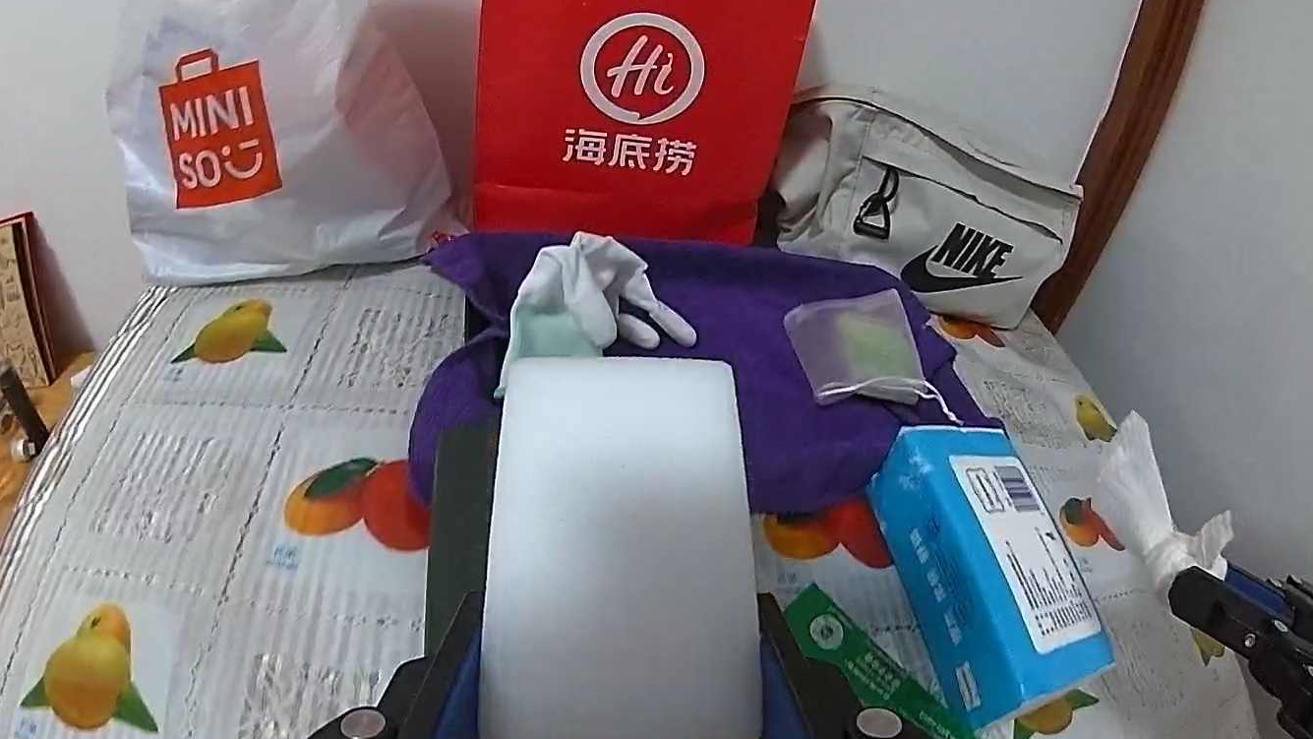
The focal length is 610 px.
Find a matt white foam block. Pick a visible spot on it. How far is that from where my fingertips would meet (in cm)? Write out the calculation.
Where the fingertips would meet: pixel (617, 612), depth ~ 13.1 cm
Matt white foam block: pixel (620, 625), depth ~ 10.1 cm
Forward = object depth - fingertip depth = 10.1 - 13.1 = -3.0 cm
Right of the fingertips ~ 0.1 cm
Down from the fingertips ~ -0.6 cm
Straight-line distance = sqrt(forward**2 + right**2 + down**2) = sqrt((-3.0)**2 + 0.1**2 + (-0.6)**2) = 3.1 cm
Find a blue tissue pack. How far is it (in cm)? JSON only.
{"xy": [1002, 607], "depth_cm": 22.8}
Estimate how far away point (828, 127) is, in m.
0.419
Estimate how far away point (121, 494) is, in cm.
24.6
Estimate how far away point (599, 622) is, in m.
0.101
